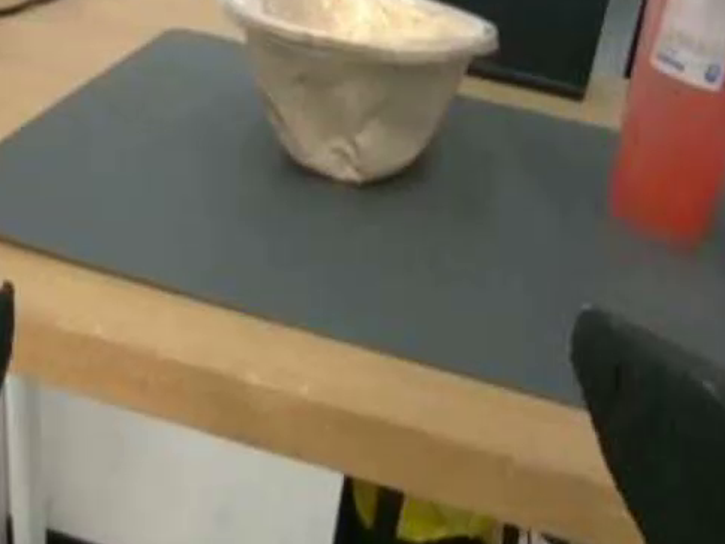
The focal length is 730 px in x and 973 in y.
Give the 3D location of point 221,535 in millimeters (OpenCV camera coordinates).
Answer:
(-226, 320, 1142)

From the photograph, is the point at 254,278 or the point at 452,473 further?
the point at 254,278

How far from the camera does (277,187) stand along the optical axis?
0.390 meters

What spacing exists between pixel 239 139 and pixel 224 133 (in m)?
0.012

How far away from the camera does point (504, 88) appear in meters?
0.704

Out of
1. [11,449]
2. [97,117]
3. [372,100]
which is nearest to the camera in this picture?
[372,100]

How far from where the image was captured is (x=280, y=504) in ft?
3.667

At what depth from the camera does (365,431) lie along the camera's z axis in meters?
0.250

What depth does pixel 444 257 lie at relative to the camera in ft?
1.179

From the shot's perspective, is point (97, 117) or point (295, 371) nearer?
point (295, 371)

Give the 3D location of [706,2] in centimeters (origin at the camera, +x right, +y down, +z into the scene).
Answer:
(17.1, -10.2, 41.0)

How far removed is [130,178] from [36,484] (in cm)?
87.4

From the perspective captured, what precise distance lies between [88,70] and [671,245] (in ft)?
1.234

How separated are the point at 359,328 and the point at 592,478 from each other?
0.092 meters

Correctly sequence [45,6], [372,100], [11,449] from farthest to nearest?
[11,449], [45,6], [372,100]

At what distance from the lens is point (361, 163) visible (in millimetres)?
404

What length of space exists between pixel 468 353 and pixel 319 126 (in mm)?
139

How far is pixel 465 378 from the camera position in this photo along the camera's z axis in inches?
10.92

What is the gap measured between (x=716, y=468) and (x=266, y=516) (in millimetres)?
1081

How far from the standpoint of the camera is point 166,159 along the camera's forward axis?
0.390 m

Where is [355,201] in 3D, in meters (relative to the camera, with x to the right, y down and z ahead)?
(-0.005, -0.028, 0.396)

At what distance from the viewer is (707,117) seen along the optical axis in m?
0.426

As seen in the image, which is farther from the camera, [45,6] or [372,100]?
[45,6]
